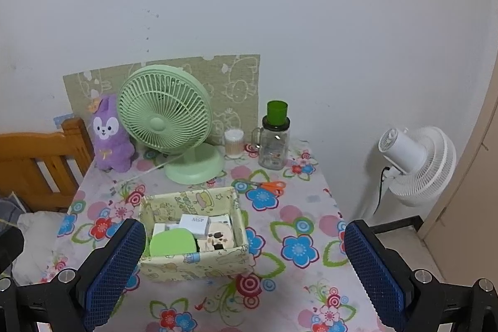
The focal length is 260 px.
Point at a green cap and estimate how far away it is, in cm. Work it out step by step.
Pixel: (277, 109)
Opposite edges: (276, 125), (277, 100)
Apparent span = √((277 - 276)² + (125 - 100)²) = 25 px
Real span ≈ 6.3 cm
Distance from the camera = focal length × real span / apparent span = 260 × 6.3 / 25 = 65.5 cm
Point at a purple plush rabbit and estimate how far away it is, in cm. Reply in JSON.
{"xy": [113, 148], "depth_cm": 65.6}
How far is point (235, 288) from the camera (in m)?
0.430
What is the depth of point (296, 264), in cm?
46.9
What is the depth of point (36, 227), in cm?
56.0
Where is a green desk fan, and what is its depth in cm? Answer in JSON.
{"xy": [164, 109], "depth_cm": 47.8}
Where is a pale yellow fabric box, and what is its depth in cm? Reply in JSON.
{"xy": [157, 208], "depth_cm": 50.6}
